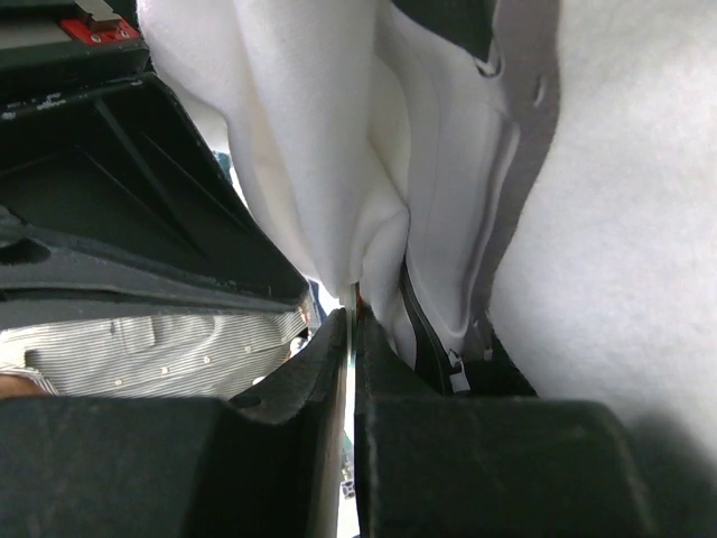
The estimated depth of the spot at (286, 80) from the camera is 0.074 m.
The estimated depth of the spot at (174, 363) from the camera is 1.276 m.
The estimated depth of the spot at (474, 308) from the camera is 0.078 m.
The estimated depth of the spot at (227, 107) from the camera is 0.093 m.
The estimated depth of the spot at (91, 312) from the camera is 0.116 m.
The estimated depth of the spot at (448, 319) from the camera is 0.091 m.
